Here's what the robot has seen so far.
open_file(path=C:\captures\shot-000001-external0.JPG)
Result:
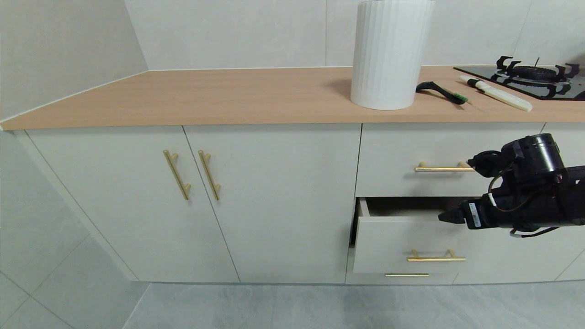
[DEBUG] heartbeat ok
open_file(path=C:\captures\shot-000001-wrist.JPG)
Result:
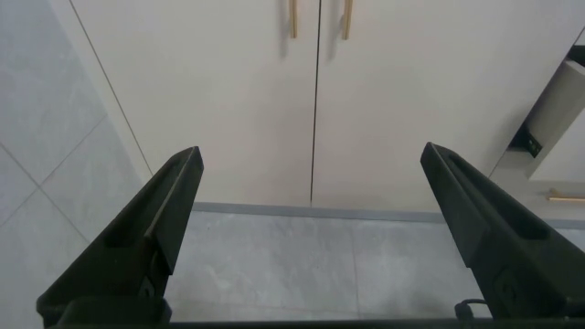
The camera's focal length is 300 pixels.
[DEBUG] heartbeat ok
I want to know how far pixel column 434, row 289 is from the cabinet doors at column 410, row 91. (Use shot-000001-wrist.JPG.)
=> The segment joining pixel column 434, row 289 and the cabinet doors at column 410, row 91 has a length of 502 millimeters.
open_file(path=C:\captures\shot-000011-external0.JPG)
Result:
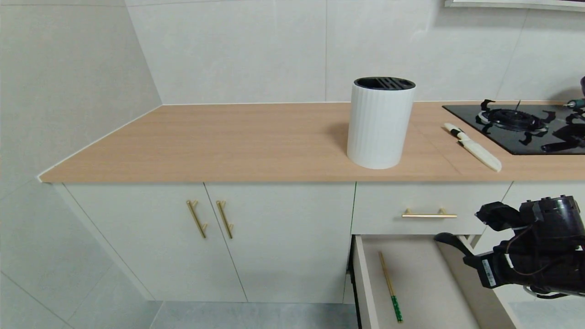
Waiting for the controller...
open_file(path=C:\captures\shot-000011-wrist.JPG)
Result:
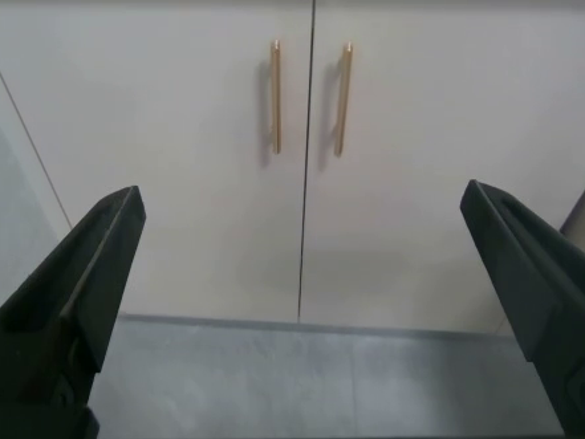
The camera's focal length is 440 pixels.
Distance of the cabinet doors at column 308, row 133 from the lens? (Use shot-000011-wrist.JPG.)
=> By my estimate, the cabinet doors at column 308, row 133 are 571 millimeters from the camera.
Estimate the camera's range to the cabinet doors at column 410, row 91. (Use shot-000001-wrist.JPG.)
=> Looking through the camera, the cabinet doors at column 410, row 91 are about 536 millimeters away.
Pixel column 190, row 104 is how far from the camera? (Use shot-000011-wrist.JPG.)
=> Pixel column 190, row 104 is at a depth of 540 millimeters.
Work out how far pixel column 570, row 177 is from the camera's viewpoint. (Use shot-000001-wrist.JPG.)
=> The camera is separated from pixel column 570, row 177 by 542 millimeters.
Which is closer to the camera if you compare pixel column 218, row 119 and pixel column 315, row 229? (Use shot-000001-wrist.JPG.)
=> Comparing pixel column 218, row 119 with pixel column 315, row 229, the nearer to the camera is pixel column 218, row 119.
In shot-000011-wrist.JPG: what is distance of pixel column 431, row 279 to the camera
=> The distance from the camera to pixel column 431, row 279 is 786 millimeters.
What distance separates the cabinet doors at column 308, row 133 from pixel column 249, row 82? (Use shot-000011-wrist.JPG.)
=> The straight-line distance between the cabinet doors at column 308, row 133 and pixel column 249, row 82 is 104 millimeters.
